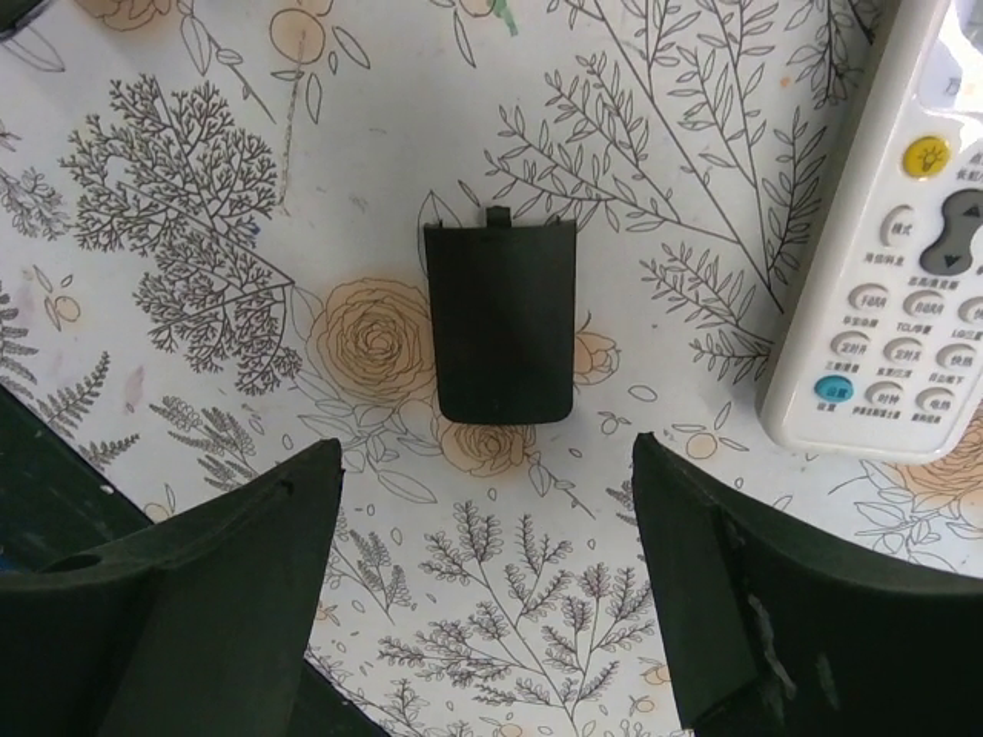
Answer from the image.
the remote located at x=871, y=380 left or right of hand - right
the remote approach depth from the fingertips - 0.010m
